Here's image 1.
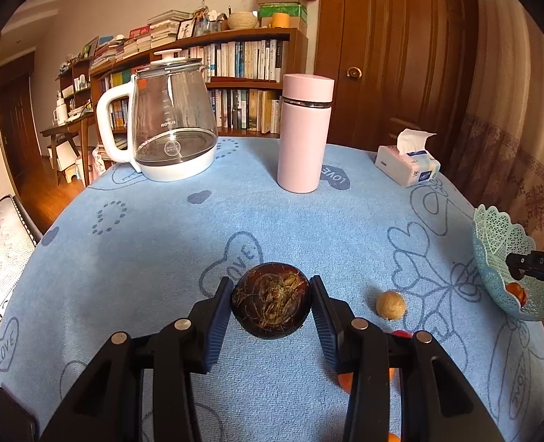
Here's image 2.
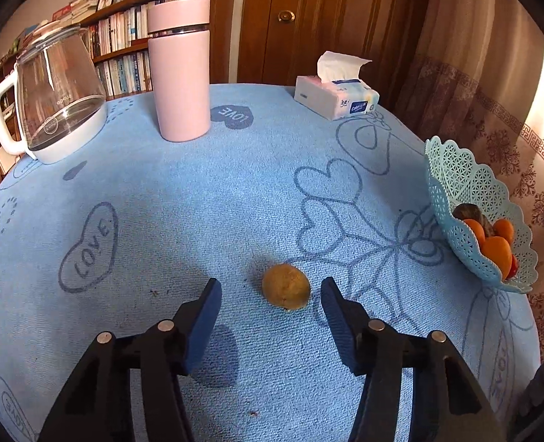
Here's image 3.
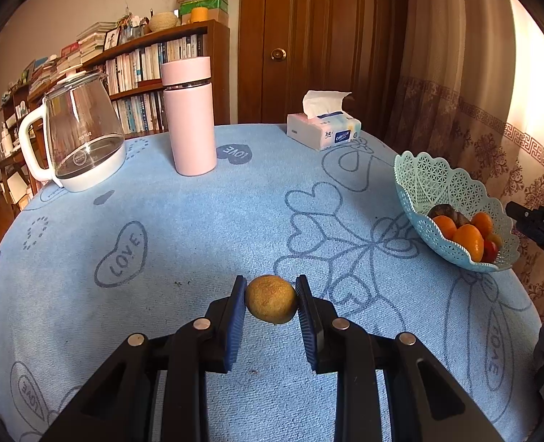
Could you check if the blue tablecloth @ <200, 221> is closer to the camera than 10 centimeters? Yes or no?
no
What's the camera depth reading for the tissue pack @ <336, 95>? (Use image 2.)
27.1 centimeters
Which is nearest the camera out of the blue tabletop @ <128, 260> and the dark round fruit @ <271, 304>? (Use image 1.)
the dark round fruit
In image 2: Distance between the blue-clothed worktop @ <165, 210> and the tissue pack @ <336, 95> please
26.8 centimeters
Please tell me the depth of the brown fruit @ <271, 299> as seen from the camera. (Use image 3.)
10.3 centimeters
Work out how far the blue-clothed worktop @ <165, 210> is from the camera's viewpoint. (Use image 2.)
16.1 centimeters
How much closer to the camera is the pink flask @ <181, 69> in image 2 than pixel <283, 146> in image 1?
11.8 centimeters
